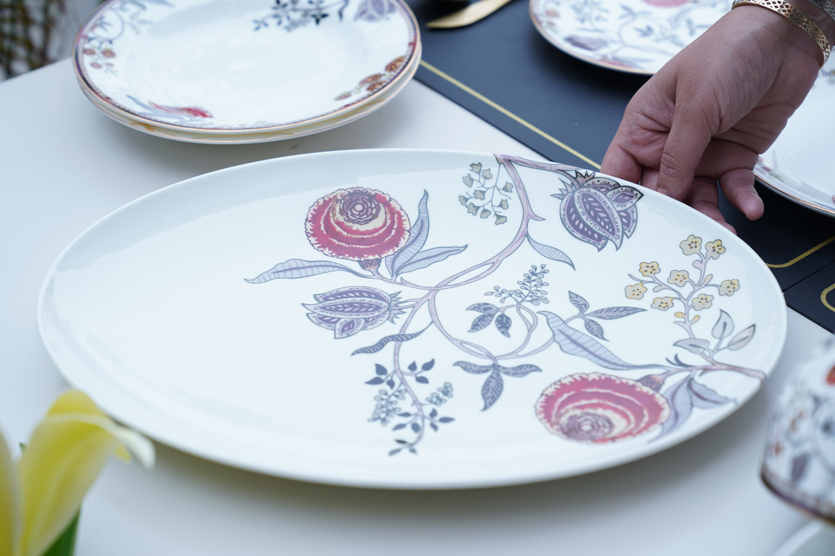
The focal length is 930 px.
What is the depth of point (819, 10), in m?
0.51
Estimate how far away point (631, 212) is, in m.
0.48
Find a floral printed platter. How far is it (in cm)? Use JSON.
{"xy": [414, 320], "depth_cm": 45.5}
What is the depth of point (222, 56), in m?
0.61
